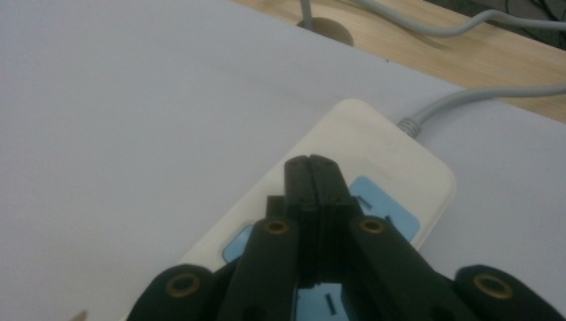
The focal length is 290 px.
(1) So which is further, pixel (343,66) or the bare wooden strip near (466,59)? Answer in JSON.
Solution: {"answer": "bare wooden strip near (466,59)"}
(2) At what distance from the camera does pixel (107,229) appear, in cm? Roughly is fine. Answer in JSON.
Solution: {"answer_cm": 14}
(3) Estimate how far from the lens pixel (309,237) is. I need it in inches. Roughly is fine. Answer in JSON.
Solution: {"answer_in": 3}
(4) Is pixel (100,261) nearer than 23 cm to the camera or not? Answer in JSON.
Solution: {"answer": true}
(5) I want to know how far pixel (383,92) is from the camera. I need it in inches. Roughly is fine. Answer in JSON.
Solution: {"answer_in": 7}
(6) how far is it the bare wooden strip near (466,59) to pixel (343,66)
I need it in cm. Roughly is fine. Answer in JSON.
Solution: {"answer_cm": 12}
